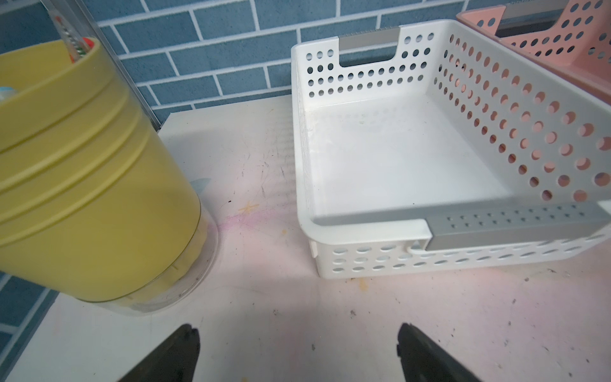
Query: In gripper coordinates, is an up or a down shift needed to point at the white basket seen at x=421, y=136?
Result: up
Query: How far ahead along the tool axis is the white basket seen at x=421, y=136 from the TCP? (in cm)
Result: 21.7
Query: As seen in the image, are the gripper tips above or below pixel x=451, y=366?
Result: above
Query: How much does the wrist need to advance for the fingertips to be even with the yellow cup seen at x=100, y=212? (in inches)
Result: 1.3
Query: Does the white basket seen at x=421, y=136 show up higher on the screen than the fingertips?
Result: yes
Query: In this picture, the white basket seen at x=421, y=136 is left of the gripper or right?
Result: right
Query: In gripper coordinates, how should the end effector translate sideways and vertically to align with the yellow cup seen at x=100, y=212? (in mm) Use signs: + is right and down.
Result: -101, -35
